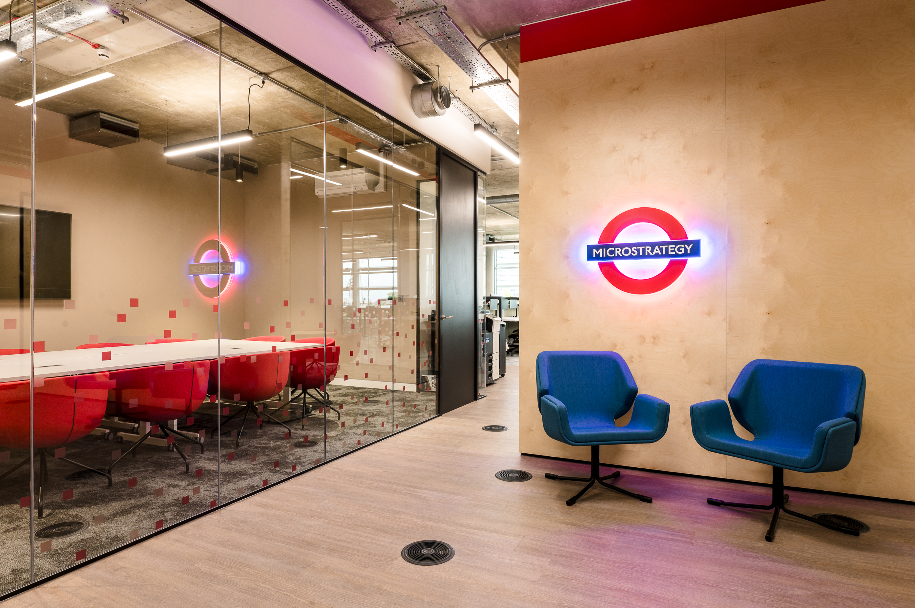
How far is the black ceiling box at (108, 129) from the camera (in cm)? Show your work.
Opposite edges: (69, 121), (139, 139)
Actual size ≈ 37.9 cm
Apparent size = √((139 − 69)² + (139 − 121)²) = 72 px
Focal length ≈ 490 px
Depth = focal length × actual size / apparent size = 490 × 37.9 / 72 = 257.9 cm
